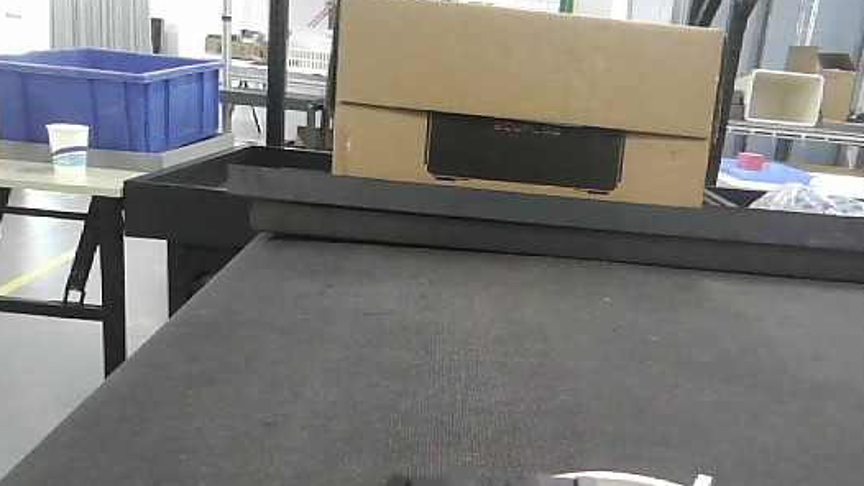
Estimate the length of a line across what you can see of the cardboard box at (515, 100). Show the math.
Real size ~ 44.4 cm
Endpoints: (336, 82), (710, 121)
Size in the image = sqrt((710 - 336)**2 + (121 - 82)**2) = 376 px
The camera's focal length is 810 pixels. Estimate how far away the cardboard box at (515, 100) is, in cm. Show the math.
Depth = focal length * real size / size in the image = 810 * 44.4 / 376 = 95.6 cm
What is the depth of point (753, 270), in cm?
97.9
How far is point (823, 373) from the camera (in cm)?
67.0
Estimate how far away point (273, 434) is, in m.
0.487
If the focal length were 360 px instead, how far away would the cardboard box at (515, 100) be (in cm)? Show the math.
Depth = focal length * real size / size in the image = 360 * 44.4 / 376 = 42.5 cm
